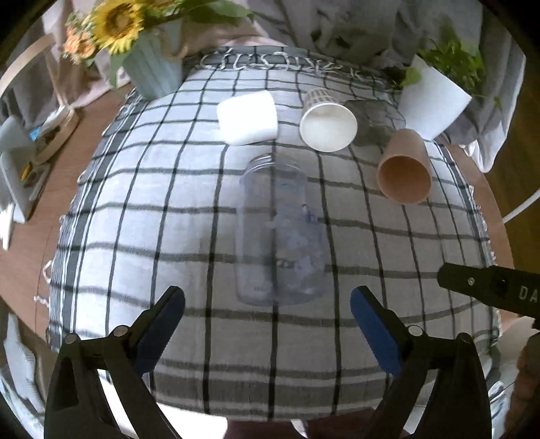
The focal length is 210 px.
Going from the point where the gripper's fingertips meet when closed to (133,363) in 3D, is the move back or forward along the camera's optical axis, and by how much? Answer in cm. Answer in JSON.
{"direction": "back", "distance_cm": 7.8}

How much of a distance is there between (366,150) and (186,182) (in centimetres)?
25.6

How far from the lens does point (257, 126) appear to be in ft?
0.716

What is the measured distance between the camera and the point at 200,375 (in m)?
0.149

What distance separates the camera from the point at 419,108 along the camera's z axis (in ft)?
0.889

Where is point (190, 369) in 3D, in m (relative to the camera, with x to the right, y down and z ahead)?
(-0.071, 0.129, 0.150)

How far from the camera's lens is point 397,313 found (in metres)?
0.179

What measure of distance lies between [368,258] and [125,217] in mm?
284

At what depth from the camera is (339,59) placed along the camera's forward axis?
34.5 centimetres

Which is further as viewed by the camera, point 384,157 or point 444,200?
point 444,200

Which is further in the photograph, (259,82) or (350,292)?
(259,82)

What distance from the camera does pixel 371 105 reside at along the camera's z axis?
24.3 centimetres

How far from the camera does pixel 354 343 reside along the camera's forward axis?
167 millimetres

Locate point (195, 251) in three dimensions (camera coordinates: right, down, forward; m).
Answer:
(-0.071, 0.022, 0.197)

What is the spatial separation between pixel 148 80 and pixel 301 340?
468 millimetres

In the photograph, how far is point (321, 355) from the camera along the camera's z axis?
16.2 centimetres

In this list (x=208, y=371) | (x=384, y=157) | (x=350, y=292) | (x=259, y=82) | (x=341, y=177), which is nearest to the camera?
(x=208, y=371)

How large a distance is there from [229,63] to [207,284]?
46.5 centimetres

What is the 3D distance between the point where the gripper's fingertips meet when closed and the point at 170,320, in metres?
0.065

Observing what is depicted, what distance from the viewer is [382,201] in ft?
0.771

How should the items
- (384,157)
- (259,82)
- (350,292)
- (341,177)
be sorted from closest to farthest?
(350,292) < (384,157) < (341,177) < (259,82)

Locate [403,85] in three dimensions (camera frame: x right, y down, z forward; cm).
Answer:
(23.4, -24.8, 23.4)

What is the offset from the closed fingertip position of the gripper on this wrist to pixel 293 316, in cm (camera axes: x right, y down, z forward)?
(2.4, 4.5, 4.7)

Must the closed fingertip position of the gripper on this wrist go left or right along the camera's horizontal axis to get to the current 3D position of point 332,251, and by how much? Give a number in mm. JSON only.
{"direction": "right", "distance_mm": 66}

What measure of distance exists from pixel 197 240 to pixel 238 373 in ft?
0.443

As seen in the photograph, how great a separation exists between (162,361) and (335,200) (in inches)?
9.95

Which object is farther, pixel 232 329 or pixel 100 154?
pixel 100 154
